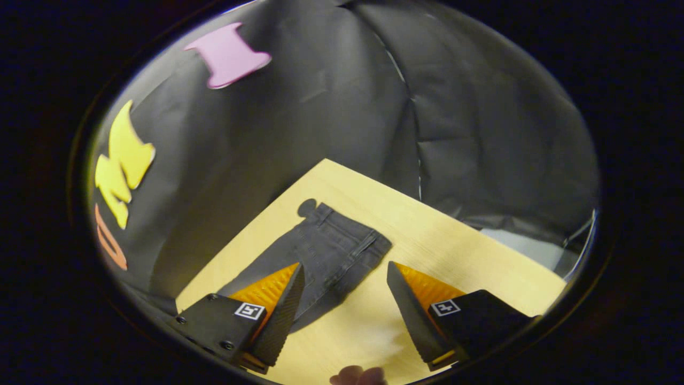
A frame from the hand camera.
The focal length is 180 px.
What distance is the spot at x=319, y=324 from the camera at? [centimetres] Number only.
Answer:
21.9
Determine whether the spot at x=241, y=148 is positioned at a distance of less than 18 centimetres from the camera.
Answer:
nope
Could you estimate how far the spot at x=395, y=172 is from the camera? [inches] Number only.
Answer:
29.6
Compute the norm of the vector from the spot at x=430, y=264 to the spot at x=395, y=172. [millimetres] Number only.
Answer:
580
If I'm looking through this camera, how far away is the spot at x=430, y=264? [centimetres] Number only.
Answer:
23.7
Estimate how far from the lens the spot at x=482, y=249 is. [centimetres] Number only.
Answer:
20.3
